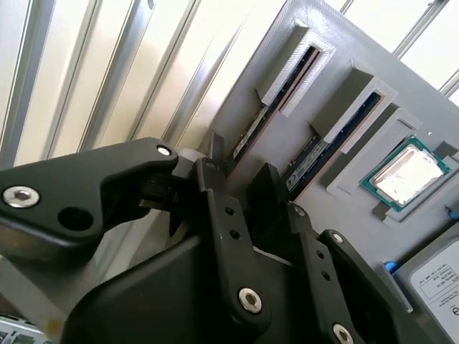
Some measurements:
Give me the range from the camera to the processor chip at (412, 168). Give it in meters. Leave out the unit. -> 0.156
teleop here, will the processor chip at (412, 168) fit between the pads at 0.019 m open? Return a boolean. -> False
